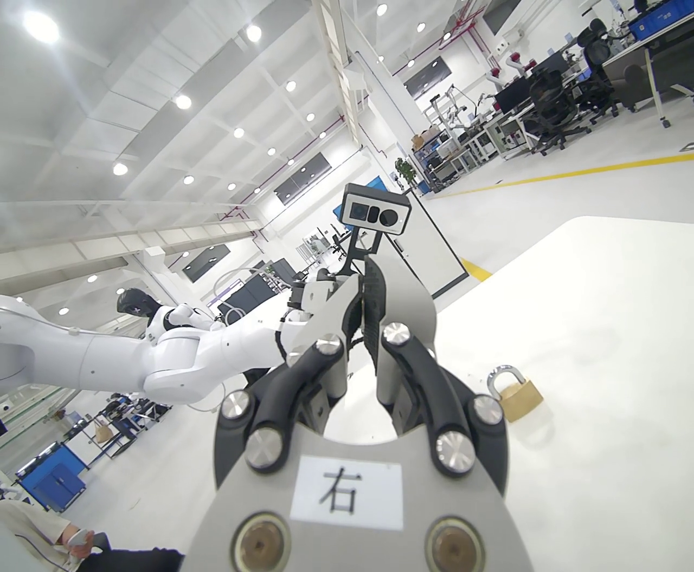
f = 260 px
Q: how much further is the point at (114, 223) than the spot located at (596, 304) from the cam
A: The point at (114, 223) is farther by 3.72 meters.
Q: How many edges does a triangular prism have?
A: Nine edges
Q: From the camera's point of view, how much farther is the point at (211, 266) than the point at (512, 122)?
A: 1.68 meters.
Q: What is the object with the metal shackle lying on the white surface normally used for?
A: Securing doors, lockers or gates
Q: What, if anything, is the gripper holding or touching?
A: The gripper does not appear to be holding anything.
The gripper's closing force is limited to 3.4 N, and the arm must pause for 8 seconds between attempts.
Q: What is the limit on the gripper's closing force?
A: 3.4 N
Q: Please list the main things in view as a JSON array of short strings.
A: ["gripper", "padlock", "white tabletop", "white robot arm", "camera-like device", "office chairs", "desks", "ceiling lights", "yellow floor line", "potted plant"]
